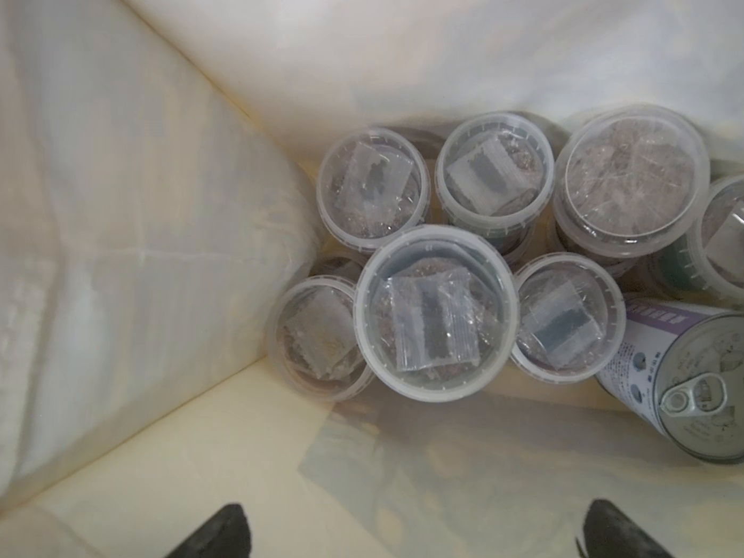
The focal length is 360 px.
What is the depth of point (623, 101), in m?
0.197
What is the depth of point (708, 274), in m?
0.204
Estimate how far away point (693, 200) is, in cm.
19.3
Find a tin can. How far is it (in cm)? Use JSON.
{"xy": [725, 383], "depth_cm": 18.0}
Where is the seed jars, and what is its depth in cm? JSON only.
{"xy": [435, 315], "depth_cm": 15.3}
